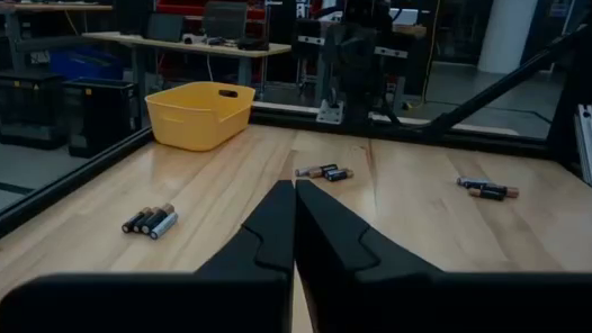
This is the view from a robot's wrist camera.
TCP delta to the thick black-and-copper battery at (167,209) (centimeters; positive means left and down and forward)	[+11.6, +17.1, +26.9]
